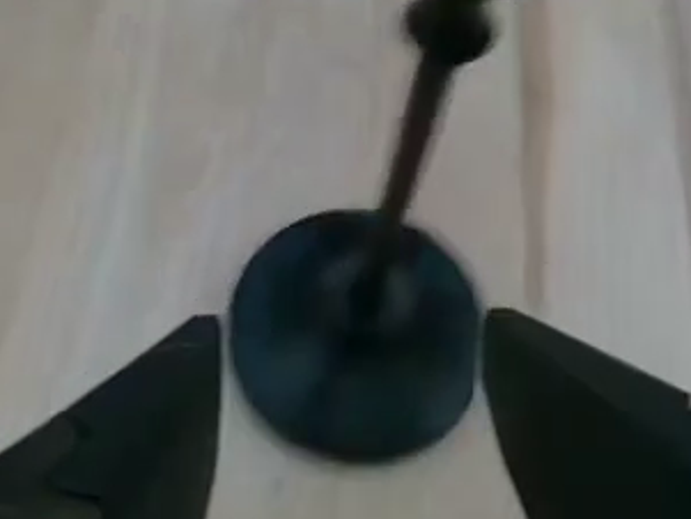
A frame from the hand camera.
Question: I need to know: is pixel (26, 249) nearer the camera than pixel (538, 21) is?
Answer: Yes

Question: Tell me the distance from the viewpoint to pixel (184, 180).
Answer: Roughly 22.5 cm

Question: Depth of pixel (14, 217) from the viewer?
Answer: Roughly 21.6 cm

